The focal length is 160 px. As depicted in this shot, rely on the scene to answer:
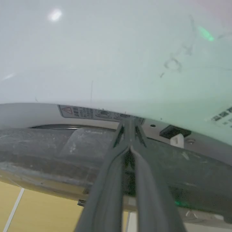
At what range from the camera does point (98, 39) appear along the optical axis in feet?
0.209

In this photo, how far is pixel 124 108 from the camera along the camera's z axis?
0.322ft

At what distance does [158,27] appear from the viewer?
0.055m

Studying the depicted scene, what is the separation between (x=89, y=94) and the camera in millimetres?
94

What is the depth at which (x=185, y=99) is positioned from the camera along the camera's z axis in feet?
0.271

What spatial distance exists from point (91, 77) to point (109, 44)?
0.074 feet

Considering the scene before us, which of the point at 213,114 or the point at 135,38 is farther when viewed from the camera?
the point at 213,114

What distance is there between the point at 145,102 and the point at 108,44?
39mm

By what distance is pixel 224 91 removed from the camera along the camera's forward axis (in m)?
0.073

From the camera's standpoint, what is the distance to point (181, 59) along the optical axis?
6.4cm

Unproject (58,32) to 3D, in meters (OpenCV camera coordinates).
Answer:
(-0.023, -0.034, 0.065)

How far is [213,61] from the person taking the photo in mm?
62

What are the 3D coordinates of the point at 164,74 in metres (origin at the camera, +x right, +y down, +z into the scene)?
(0.023, -0.019, 0.072)

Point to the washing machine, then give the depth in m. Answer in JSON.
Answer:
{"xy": [114, 64], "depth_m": 0.073}

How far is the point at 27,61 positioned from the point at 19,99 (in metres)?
0.035

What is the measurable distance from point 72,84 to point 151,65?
0.148 ft
